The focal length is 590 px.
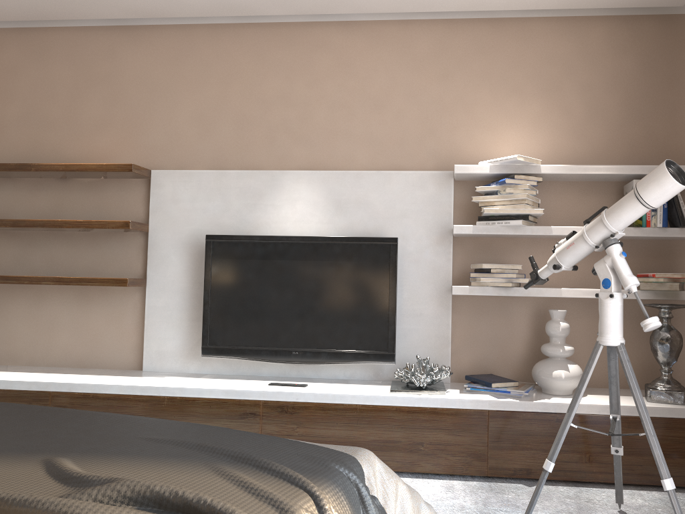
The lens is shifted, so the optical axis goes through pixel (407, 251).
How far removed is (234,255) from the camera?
3.32 meters

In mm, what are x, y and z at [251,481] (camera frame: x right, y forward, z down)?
(-270, 1016, 398)

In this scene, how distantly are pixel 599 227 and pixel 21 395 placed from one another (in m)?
3.02

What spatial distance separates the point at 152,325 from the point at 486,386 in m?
1.99

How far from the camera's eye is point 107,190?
11.8ft

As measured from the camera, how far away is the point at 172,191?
11.5 ft

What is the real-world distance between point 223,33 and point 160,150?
31.9 inches

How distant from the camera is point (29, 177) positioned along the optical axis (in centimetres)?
364

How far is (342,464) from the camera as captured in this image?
1212 millimetres

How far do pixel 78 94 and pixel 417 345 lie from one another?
260 cm

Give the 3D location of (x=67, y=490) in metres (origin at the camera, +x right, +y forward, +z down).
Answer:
(-0.52, 0.89, 0.36)

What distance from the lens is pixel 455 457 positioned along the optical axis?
2.88m

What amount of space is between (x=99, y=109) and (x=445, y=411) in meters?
2.77

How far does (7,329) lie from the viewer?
3.62 m

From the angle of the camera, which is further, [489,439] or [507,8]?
[507,8]

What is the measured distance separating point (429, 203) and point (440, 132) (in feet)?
1.40

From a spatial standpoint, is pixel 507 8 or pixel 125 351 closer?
pixel 507 8

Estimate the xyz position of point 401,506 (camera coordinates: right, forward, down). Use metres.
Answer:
(-0.01, 1.36, 0.59)

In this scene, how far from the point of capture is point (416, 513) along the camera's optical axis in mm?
1391

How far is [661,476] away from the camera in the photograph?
202 cm

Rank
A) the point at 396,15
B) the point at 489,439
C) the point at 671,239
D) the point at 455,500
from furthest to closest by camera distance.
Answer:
1. the point at 396,15
2. the point at 671,239
3. the point at 489,439
4. the point at 455,500

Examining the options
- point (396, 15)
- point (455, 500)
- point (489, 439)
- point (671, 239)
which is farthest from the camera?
point (396, 15)

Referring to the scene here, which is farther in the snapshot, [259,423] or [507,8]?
[507,8]
